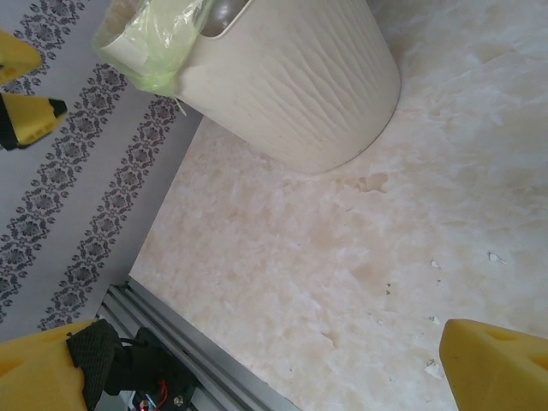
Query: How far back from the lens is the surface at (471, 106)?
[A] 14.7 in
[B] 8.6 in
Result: A
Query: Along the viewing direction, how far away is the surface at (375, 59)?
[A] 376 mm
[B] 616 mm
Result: A
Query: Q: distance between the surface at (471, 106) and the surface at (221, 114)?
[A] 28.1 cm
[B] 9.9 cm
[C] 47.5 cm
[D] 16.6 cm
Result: A
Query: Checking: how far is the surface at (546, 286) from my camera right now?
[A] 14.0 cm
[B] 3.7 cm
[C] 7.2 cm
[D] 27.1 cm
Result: D
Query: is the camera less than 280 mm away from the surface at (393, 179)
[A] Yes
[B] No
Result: B
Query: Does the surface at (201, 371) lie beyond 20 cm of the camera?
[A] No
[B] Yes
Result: B
